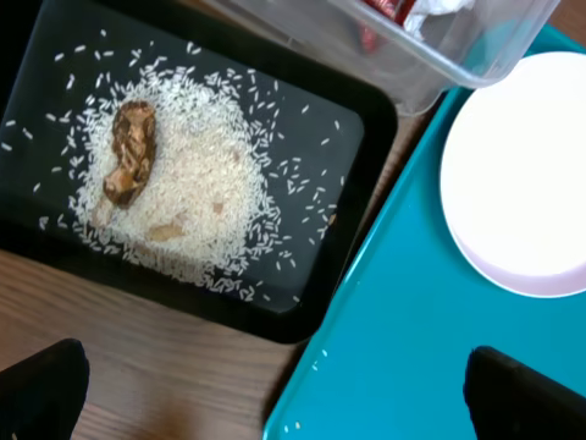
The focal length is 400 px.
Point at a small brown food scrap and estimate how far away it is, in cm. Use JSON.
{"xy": [134, 117], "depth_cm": 26.2}
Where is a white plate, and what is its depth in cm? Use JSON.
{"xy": [552, 172], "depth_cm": 31.7}
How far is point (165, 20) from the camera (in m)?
0.271
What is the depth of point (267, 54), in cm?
26.9
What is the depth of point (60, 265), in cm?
26.5
